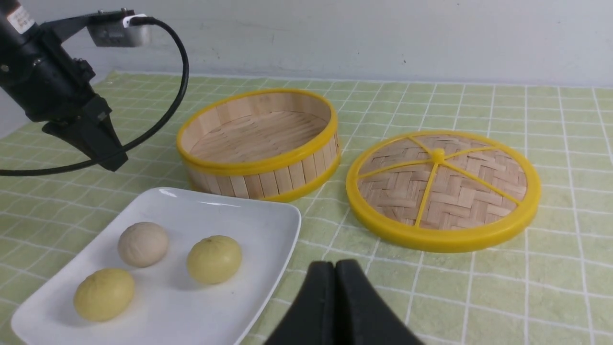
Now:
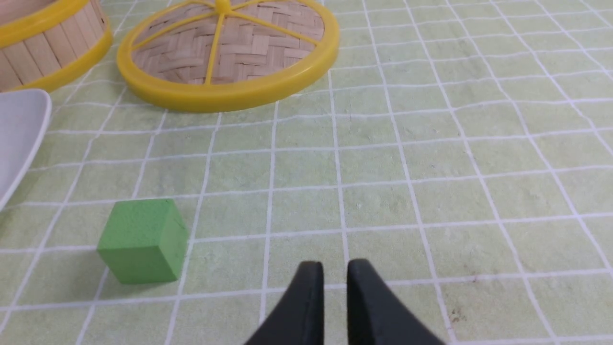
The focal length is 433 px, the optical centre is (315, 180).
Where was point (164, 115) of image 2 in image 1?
[378, 243]
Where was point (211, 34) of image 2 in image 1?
[425, 181]
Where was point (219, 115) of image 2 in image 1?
[422, 254]
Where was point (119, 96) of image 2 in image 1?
[343, 215]
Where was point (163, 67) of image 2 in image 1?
[382, 202]
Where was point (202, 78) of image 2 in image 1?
[413, 220]
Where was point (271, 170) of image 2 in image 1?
[464, 324]
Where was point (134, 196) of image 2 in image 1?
hidden
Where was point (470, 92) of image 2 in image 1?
out of view
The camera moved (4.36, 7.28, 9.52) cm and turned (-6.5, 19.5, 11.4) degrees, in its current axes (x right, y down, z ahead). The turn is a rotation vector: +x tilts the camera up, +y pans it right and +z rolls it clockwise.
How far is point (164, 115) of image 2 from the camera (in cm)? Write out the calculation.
Same point in image 1: (378, 243)
Lens distortion: small
Without the rotation = (378, 243) rotated by (6.5, -19.5, -11.4) degrees = (236, 195)
Parallax in y = 195 - 115 = 80 px
Pixels from centre = 195 - 180 = 15 px
Depth = (focal length * move down - pixels from centre * move ahead) / parallax = (433 * 7.28 - 15 * 9.52) / 80 = (3152.24 - 142.8) / 80 = 3009.44 / 80 = 37.6 cm
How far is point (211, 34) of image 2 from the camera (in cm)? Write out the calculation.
Same point in image 1: (425, 181)
Lens distortion: small
Without the rotation = (425, 181) rotated by (6.5, -19.5, -11.4) degrees = (269, 125)
Parallax in y = 125 - 34 = 91 px
Pixels from centre = 125 - 180 = -55 px
Depth = (focal length * move down - pixels from centre * move ahead) / parallax = (433 * 7.28 - (-55) * 9.52) / 91 = (3152.24 - (-523.6)) / 91 = 3675.84 / 91 = 40.4 cm
